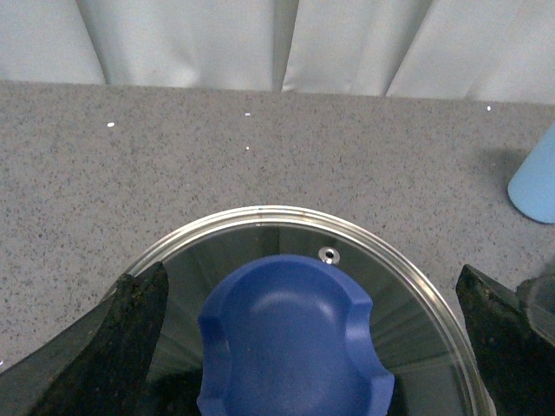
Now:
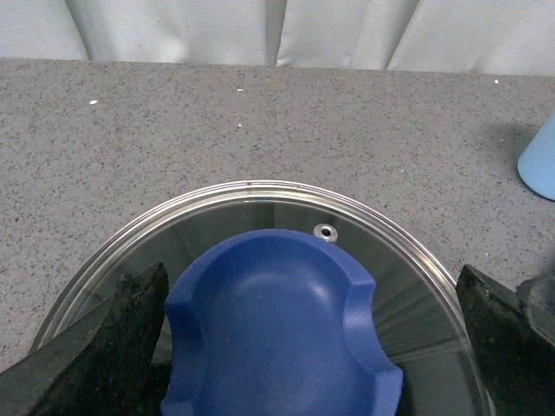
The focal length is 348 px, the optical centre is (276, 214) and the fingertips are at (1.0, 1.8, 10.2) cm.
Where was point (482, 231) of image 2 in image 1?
[474, 251]
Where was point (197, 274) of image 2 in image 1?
[223, 293]
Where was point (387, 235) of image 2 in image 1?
[384, 257]
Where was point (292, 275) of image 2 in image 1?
[302, 295]
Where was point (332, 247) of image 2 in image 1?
[335, 270]
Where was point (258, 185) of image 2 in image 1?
[268, 210]
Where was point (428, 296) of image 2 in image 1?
[420, 314]
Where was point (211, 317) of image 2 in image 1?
[235, 329]
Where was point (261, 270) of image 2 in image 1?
[276, 290]
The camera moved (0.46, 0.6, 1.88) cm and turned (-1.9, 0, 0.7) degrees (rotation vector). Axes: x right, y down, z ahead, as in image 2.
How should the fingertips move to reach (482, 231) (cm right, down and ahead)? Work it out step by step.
Same point in image 1: (474, 251)
Lens distortion: small
With the camera's turn undone = (474, 251) rotated by (1.9, 0, -0.7) degrees = (474, 237)
Disparity in x = 474 - 482 = -8 px, too small to triangulate
Depth by eye ≈ 27.0 cm
Right of the camera ≈ 16.2 cm
Down from the camera ≈ 1.4 cm
Offset = (right, down, depth) - fingertips = (16.2, 1.4, 27.0) - (1.0, 1.8, 10.2) = (15.2, -0.4, 16.8) cm
Between the fingers? no
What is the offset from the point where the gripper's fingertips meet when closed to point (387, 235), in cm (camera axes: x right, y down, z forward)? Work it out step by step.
Same point in image 1: (384, 257)
Lens distortion: small
With the camera's turn undone = (384, 257) rotated by (1.9, 0, -0.7) degrees = (384, 244)
Disparity in y = 244 - 235 = 9 px, too small to triangulate
Depth by eye ≈ 14.9 cm
Right of the camera = (x - centre x) × depth / focal length = (387 - 276) × 14.9 / 348 = 4.8 cm
Down from the camera = (y - centre y) × depth / focal length = (235 - 214) × 14.9 / 348 = 0.9 cm
Offset = (right, down, depth) - fingertips = (4.8, 0.9, 14.9) - (1.0, 1.8, 10.2) = (3.8, -0.9, 4.7) cm
Between the fingers? no
